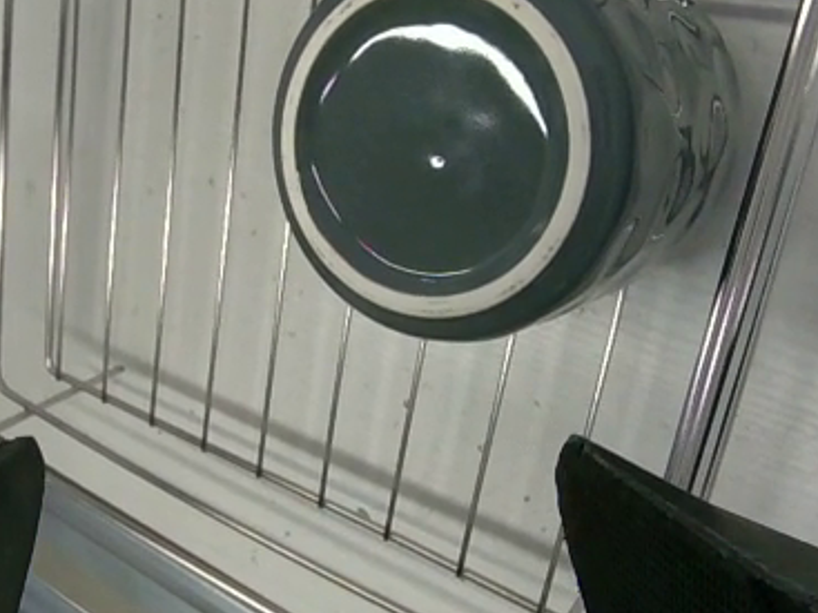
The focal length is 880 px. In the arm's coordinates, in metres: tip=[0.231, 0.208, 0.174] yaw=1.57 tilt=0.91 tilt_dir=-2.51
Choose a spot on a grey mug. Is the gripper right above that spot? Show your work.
Grey mug: pixel (502, 114)
Going straight down, the gripper lands at: (609, 305)
Offset right in the image: about 0.016 m (measured parallel to the ground, though from here the point appears left of the landing spot)
Offset up in the image: about 0.054 m
Image right, in the arm's axes = (cos(yaw), sin(yaw)) = (cos(1.57), sin(1.57)) = (0.001, 1.000)
Image up, in the arm's axes = (-sin(yaw), cos(yaw)) = (-1.000, 0.001)
Move = offset right * image right + offset up * image up = 0.016 * (0.001, 1.000) + 0.054 * (-1.000, 0.001) = (-0.054, 0.016) m
Target = tip + move = (0.231, 0.208) + (-0.054, 0.016) = (0.177, 0.224) m
Distance to move = sqrt((-0.054)^2 + 0.016^2) = 0.056 m
Lined up (within 0.02 m)? 0.056 >= 0.02, so no
